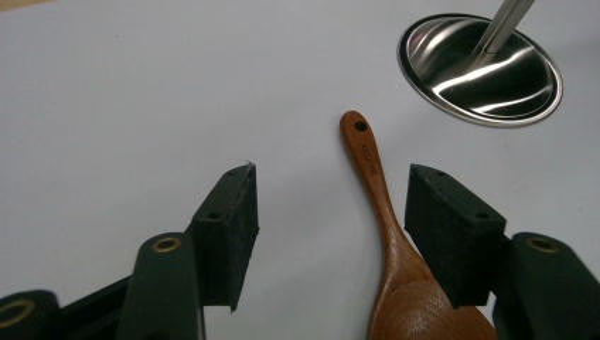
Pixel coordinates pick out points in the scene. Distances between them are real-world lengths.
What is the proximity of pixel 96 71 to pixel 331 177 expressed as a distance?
221 mm

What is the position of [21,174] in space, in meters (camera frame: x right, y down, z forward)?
(-0.192, 0.003, 0.210)

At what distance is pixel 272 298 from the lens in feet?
0.58

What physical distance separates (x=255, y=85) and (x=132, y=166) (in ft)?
0.38

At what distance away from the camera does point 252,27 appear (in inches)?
11.68

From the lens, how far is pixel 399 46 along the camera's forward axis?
11.45 inches

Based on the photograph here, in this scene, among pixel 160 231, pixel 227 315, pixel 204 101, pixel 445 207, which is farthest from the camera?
pixel 204 101

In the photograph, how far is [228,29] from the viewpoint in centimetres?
29.5

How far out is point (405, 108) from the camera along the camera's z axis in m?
0.25

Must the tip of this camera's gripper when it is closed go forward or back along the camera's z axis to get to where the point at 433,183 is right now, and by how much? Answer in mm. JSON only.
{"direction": "back", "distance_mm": 25}

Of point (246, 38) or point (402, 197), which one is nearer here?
point (402, 197)

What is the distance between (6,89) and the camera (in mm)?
248

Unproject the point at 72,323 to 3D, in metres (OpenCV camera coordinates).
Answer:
(-0.045, 0.030, 0.060)

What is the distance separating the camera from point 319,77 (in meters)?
0.27

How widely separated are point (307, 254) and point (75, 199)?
15.8cm

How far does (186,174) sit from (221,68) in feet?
0.35

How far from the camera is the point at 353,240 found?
196 millimetres

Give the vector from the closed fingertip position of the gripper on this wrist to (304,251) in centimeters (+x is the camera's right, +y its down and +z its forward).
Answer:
(-0.7, 4.3, 7.8)

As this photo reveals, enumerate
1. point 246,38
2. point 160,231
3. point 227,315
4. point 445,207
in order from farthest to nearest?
point 246,38 > point 160,231 > point 227,315 > point 445,207

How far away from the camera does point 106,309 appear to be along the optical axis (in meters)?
0.06

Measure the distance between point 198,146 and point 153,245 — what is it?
0.17m

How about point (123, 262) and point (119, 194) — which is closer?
point (123, 262)

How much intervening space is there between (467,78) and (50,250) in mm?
331

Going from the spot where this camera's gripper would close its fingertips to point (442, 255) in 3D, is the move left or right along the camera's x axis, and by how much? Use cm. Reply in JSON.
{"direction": "right", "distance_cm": 2.8}

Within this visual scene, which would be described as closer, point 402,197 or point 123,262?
point 123,262

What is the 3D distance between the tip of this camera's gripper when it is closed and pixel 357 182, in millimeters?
108

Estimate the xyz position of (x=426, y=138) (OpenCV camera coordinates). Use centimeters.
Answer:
(9.8, -2.5, 23.9)
